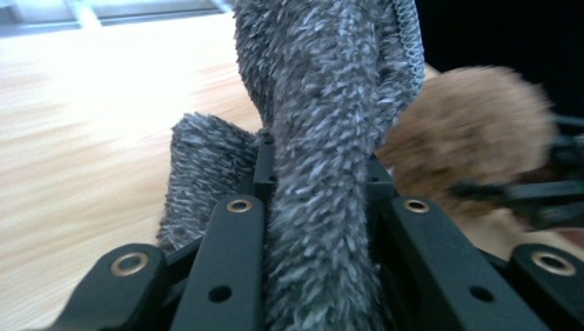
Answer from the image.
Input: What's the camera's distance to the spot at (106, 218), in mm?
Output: 230 mm
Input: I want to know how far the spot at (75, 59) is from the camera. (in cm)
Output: 33.6 cm
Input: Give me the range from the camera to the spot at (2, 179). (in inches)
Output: 9.1 in
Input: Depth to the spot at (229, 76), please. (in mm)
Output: 380 mm
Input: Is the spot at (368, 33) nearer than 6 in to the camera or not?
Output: yes
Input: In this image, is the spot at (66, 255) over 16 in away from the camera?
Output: no
